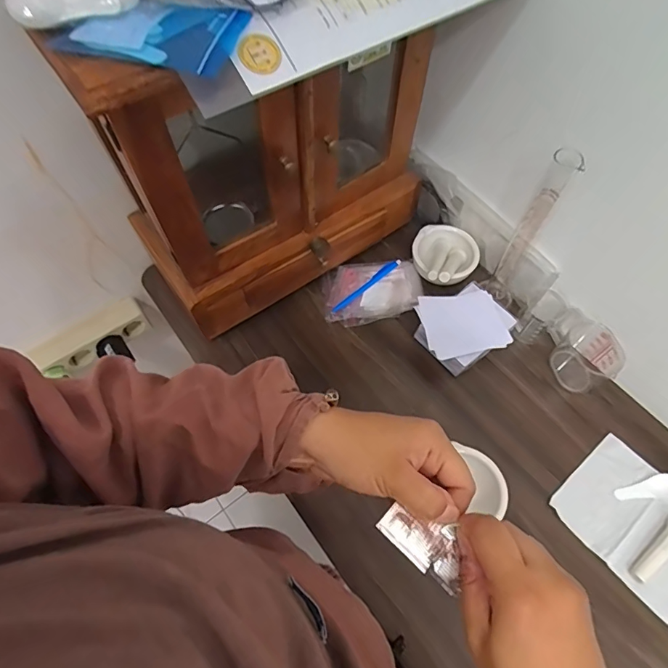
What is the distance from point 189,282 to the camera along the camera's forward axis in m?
0.567

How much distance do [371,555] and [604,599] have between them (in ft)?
0.888

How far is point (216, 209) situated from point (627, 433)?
623mm

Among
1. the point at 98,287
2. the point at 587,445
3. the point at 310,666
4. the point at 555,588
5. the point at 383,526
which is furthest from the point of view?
the point at 98,287

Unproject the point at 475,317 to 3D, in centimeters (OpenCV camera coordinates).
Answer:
(19.6, -2.3, 63.1)

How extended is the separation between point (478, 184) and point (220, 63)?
41.4 cm

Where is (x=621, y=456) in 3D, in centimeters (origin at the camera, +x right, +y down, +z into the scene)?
(36.9, 15.7, 58.6)

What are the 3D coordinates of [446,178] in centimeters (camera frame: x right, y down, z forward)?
(15.9, -21.9, 64.7)

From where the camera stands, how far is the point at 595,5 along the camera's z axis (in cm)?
45.1

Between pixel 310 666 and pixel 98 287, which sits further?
pixel 98 287

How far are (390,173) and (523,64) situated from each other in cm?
20.2

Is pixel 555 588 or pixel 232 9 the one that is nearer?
pixel 555 588

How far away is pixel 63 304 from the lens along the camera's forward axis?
0.686 metres

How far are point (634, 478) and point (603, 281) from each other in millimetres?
249

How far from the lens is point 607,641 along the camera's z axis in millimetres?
512

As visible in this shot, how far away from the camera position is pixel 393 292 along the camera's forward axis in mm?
683

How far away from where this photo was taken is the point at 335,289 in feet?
2.274

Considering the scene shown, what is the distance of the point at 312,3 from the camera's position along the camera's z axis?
0.361 metres

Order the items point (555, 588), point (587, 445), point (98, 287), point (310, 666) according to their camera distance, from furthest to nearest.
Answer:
1. point (98, 287)
2. point (587, 445)
3. point (555, 588)
4. point (310, 666)

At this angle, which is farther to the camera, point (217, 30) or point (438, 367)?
point (438, 367)

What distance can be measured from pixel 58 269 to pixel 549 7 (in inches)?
25.82

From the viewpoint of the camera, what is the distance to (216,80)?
0.323 meters

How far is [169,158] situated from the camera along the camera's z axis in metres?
0.391
